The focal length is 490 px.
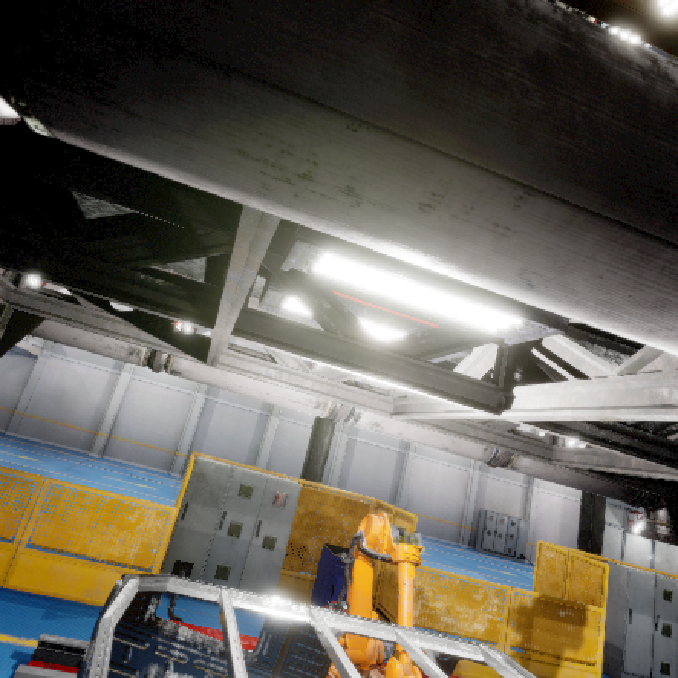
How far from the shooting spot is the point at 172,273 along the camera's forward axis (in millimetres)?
4901

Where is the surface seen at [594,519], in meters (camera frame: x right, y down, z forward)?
(6.51, 4.55, 13.26)

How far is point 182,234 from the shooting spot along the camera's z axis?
3.03 metres

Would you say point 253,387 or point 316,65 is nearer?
point 316,65

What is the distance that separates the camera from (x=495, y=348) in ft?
12.2

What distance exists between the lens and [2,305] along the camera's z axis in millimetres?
4333

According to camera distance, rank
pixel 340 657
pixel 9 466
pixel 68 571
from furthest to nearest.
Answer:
pixel 9 466 > pixel 68 571 > pixel 340 657

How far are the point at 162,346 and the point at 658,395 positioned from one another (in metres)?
4.05

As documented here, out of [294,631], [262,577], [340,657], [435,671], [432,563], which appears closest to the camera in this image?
[340,657]

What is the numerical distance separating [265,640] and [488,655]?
1569 millimetres

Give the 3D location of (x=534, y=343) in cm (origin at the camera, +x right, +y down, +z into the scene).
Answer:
(130, 1, 334)

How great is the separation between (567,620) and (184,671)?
8.37 metres

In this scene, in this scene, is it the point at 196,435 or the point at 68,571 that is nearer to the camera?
the point at 68,571

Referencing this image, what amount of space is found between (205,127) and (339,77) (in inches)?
7.8

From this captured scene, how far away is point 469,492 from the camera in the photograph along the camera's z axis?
28877 mm

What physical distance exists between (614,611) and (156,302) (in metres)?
12.7

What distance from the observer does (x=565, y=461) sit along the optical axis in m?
5.62

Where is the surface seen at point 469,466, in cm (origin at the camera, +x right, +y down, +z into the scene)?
(743, 717, 2933)

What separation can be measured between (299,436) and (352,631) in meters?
23.6

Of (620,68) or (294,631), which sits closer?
(620,68)

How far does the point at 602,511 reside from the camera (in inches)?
526

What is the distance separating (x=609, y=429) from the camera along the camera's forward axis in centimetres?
371

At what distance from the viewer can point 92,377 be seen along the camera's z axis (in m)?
24.3
